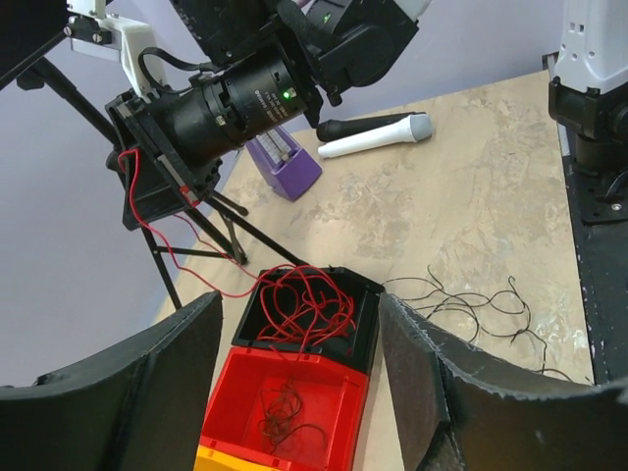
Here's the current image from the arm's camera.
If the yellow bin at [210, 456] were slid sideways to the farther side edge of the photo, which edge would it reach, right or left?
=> right
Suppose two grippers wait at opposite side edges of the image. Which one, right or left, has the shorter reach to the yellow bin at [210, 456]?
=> left
